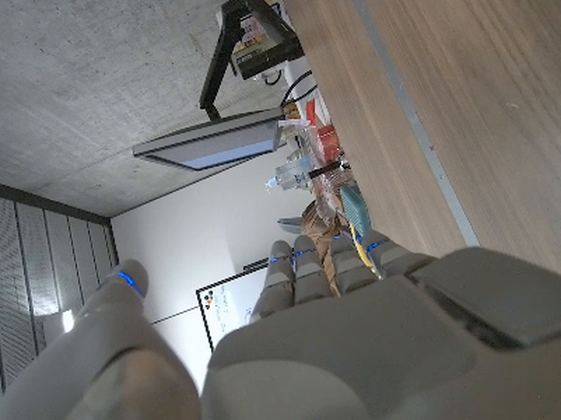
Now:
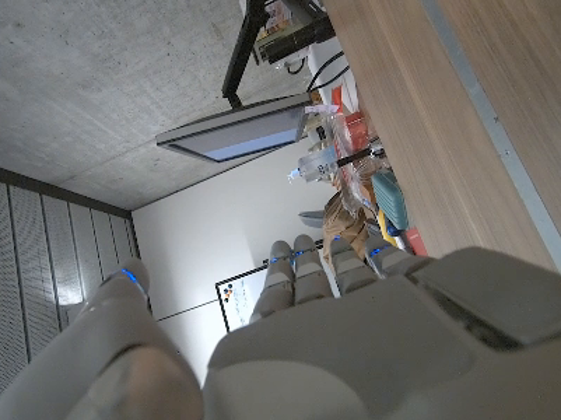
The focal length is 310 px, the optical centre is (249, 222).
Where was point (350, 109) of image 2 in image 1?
[323, 122]
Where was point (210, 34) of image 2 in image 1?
[188, 44]
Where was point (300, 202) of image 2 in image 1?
[276, 210]
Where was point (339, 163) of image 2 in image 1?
[312, 174]
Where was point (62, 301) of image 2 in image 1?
[37, 311]
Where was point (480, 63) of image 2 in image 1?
[417, 99]
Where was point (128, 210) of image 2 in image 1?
[106, 217]
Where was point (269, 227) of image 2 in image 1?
[248, 234]
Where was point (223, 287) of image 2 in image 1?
[203, 294]
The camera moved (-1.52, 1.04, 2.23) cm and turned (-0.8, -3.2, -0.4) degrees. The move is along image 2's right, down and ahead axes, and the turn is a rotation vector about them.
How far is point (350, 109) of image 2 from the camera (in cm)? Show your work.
Same point in image 1: (323, 122)
Lens distortion: small, but non-square pixels can throw off triangulation
Depth ≈ 93.2 cm
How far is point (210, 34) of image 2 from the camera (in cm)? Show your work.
Same point in image 1: (188, 44)
Lens distortion: small, but non-square pixels can throw off triangulation
Depth ≈ 127.0 cm
